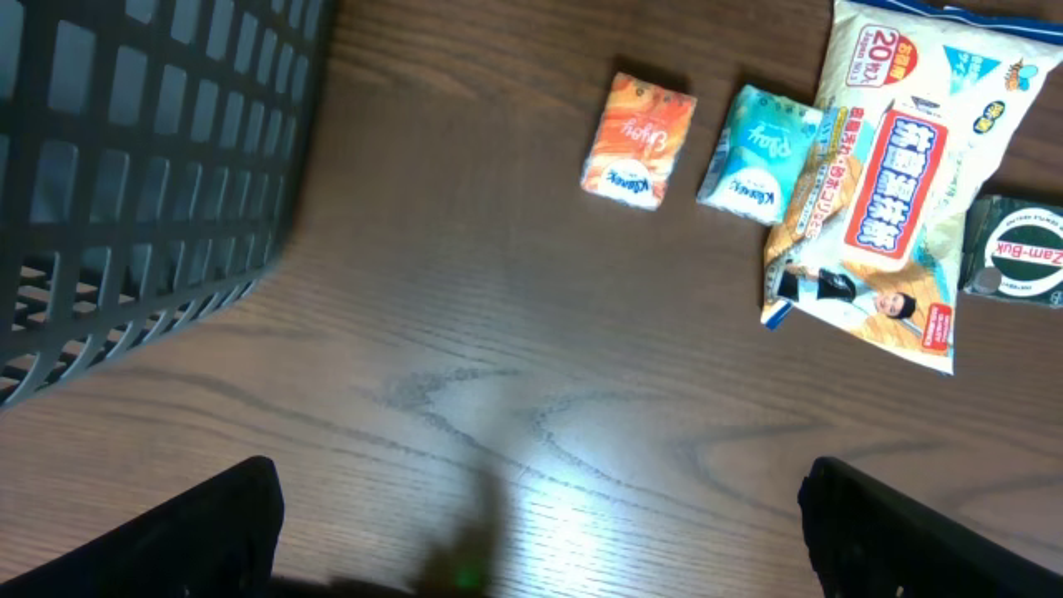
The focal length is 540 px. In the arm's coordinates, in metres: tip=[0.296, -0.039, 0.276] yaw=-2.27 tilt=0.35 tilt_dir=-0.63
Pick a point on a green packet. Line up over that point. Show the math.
Green packet: at (1014, 241)
Spot straight below the gripper: (545, 305)
Offset right in the image ~ 0.295 m
Offset up in the image ~ 0.048 m
Image right, in the arm's axes = (cos(yaw), sin(yaw)) = (cos(-2.27), sin(-2.27)) = (-0.644, -0.765)
Image up, in the arm's axes = (-sin(yaw), cos(yaw)) = (0.765, -0.644)
Move = offset right * image right + offset up * image up = 0.295 * (-0.644, -0.765) + 0.048 * (0.765, -0.644) = (-0.153, -0.257) m
New position = tip + move = (0.296, -0.039) + (-0.153, -0.257) = (0.143, -0.296) m
Length of the move = sqrt((-0.153)**2 + (-0.257)**2) = 0.299 m
Lined up before moving (within 0.02 m)? 0.299 >= 0.02, so no
